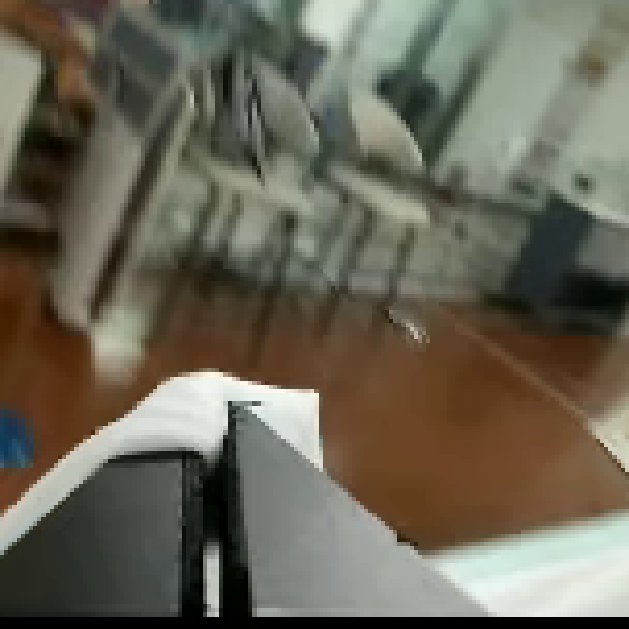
(1) Say which is nearer to the lens: the spot at 10,324 or the spot at 200,142.
Solution: the spot at 10,324
(2) Give me the depth of the spot at 18,76. Measure in metres.
Solution: 1.93m
(3) Ranking the spot at 420,279 and the spot at 324,175 by distance from the camera, which comes out farther?
Solution: the spot at 420,279
(4) How far do you reckon the spot at 324,175 is from the spot at 18,76? Measure in metres.
Solution: 1.57m
(5) What's the length of the vector from the spot at 159,258 to the spot at 200,142? Measure in metres.
Solution: 0.37m
(6) Find the depth of the spot at 159,258. Measure in metres.
Solution: 2.87m
(7) How far into the scene is the spot at 200,130, counting from the camera? Measure in metres.
Solution: 2.72m
